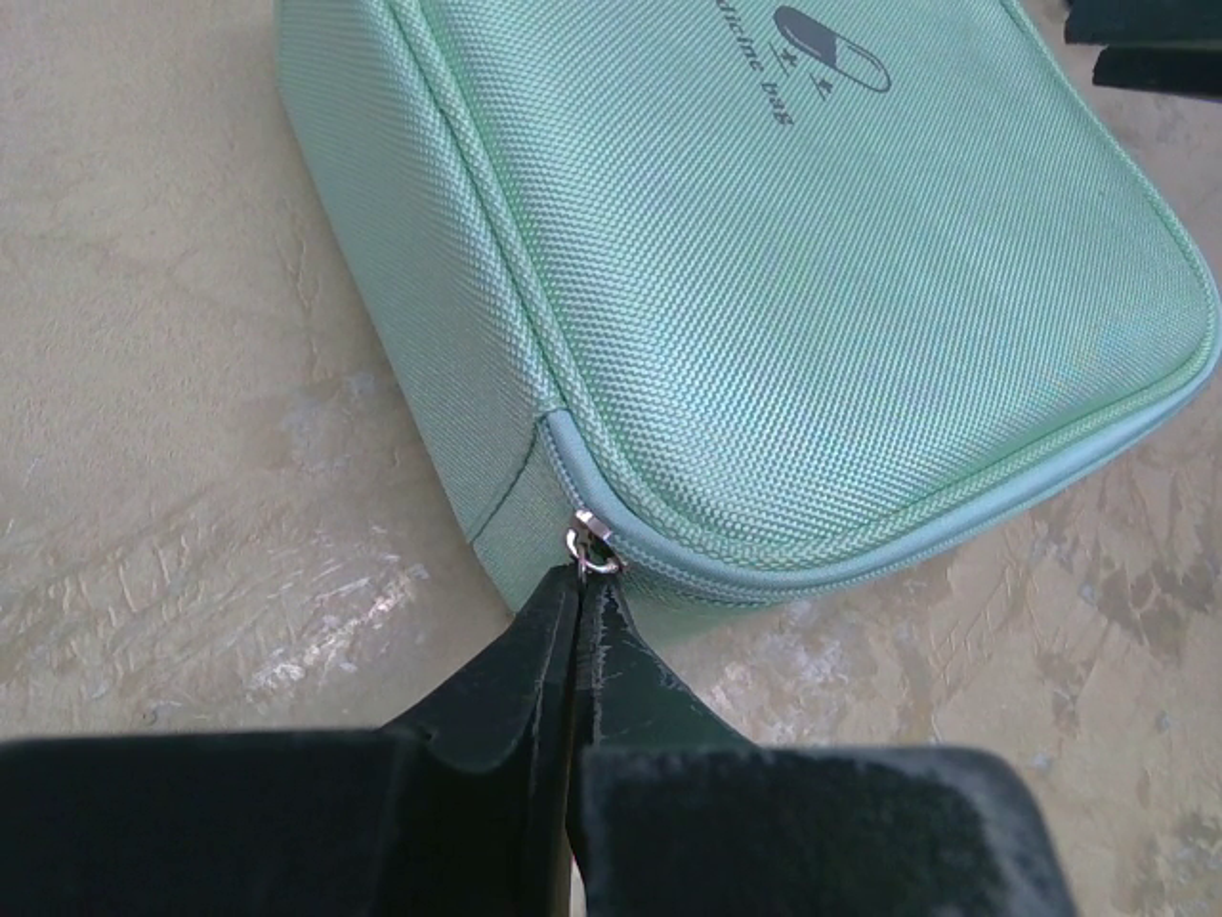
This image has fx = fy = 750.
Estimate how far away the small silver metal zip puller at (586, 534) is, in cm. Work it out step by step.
True span ≈ 1.3 cm
Opposite edges: (577, 511), (602, 574)
Span in the image = √((602 − 577)² + (574 − 511)²) = 68 px
Distance from the camera = focal length × true span / span in the image = 750 × 1.3 / 68 = 14.3 cm
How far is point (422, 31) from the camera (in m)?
0.157
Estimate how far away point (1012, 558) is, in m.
0.286
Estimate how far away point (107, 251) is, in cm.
20.3
